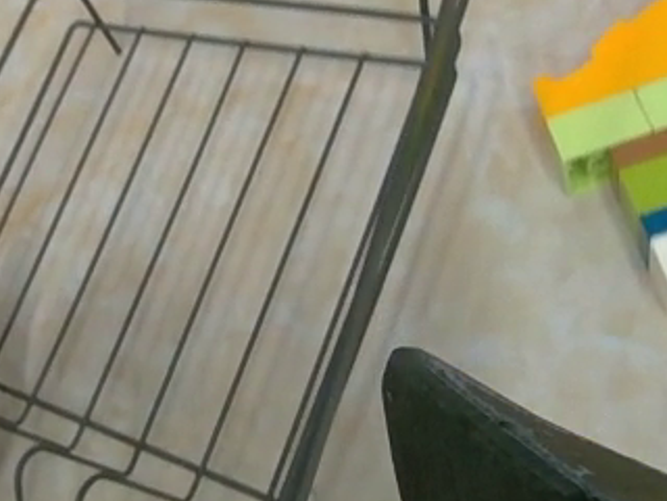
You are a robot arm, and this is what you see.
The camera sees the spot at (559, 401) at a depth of 35.4 cm.
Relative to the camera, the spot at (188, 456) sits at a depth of 38.3 cm.
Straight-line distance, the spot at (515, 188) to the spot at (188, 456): 17.6 cm.
